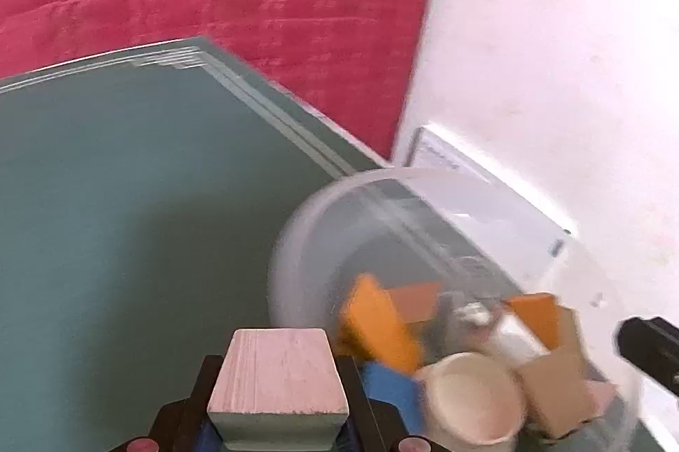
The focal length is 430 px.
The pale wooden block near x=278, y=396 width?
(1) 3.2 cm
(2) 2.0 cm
1
